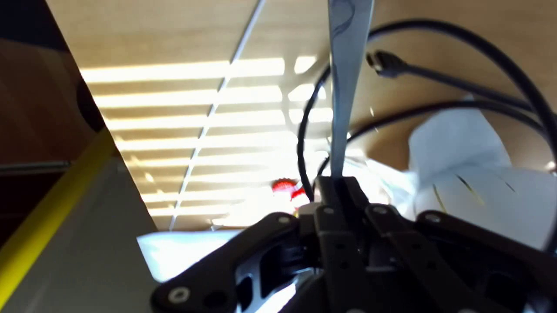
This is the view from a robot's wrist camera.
So which is further, pixel 98,52 or pixel 286,205?
(a) pixel 286,205 (b) pixel 98,52
Answer: a
need distance pixel 305,129 to pixel 236,80
(a) 0.03 m (b) 0.16 m (c) 0.08 m (d) 0.05 m
Answer: c
how far away is pixel 85,48 from pixel 98,52
[m] Round it.
Answer: 0.01 m.
Estimate the distance that separates pixel 256,298 and pixel 286,205.
(a) 0.29 m (b) 0.11 m (c) 0.07 m (d) 0.18 m
Answer: a
